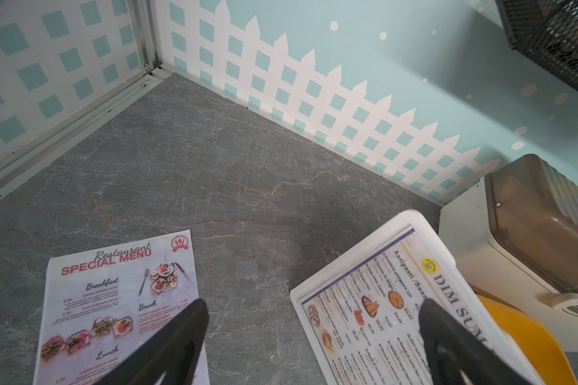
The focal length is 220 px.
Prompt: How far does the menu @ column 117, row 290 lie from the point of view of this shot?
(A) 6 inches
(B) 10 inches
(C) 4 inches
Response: B

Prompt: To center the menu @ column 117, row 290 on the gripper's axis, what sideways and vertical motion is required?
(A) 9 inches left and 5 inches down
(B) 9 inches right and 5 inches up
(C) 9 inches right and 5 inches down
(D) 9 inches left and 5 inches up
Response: A

